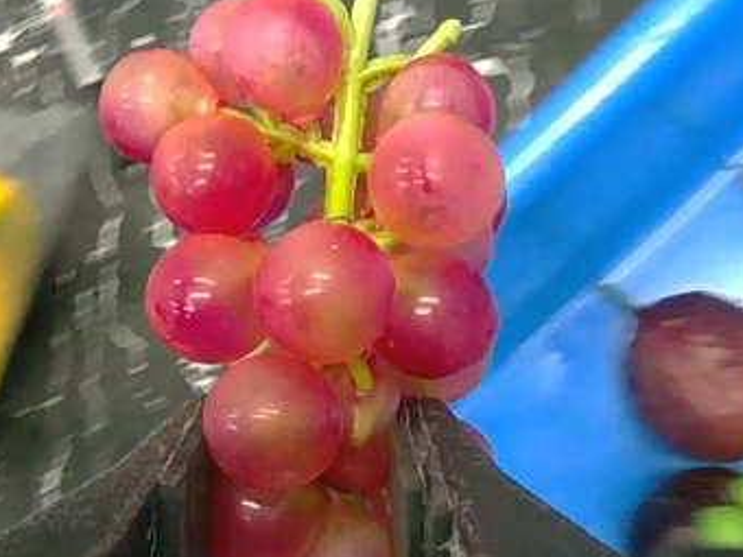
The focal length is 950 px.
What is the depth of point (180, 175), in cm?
14.0
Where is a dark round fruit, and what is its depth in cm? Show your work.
Pixel: (709, 359)
Edge pixels: (681, 295), (739, 460)
Size in pixels = sqrt((739 - 681)^2 + (460 - 295)^2) = 175 px
Real size: about 5.9 cm
Depth = focal length * real size / size in pixels = 950 * 5.9 / 175 = 32.0 cm
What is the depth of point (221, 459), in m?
0.135
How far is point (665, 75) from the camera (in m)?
0.264
